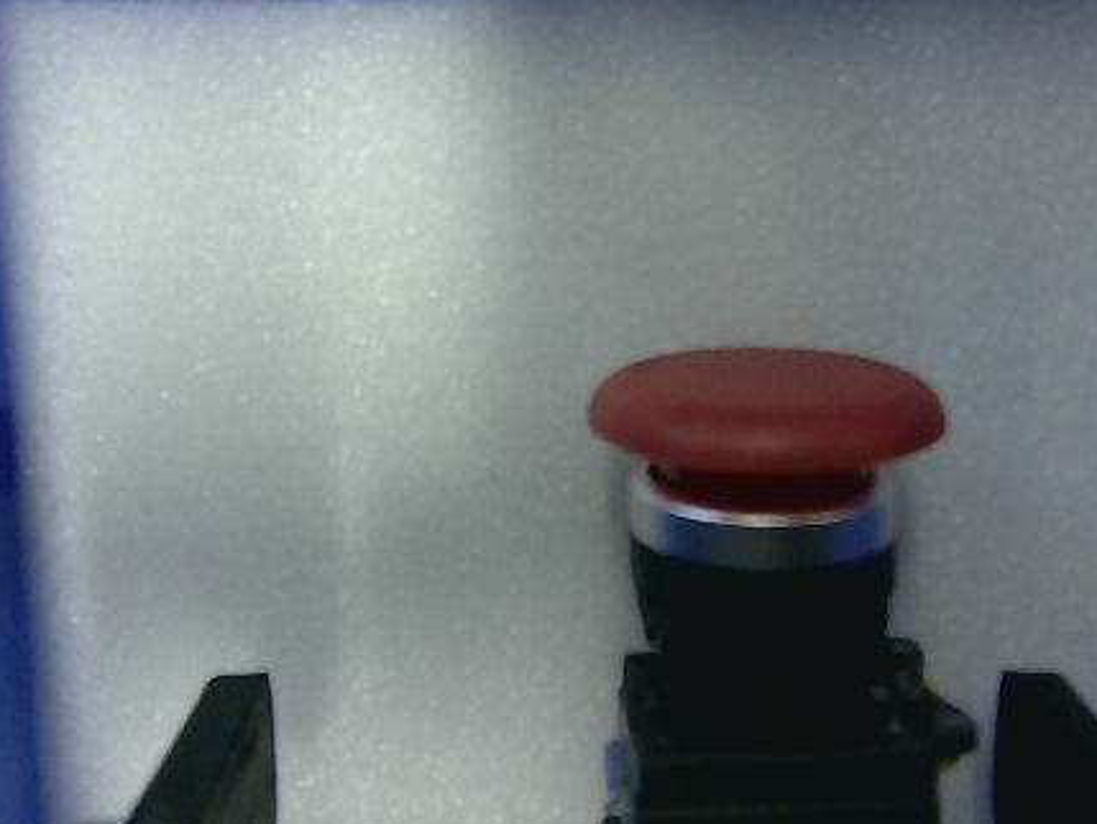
<question>I want to know how far the red button is from the camera. Use a full sentence.</question>
<answer>The red button is at a depth of 15.2 cm.</answer>
<question>Roughly how long would you say the red button is? Use a full sentence.</question>
<answer>The object referred to as the red button is roughly 4.8 cm long.</answer>
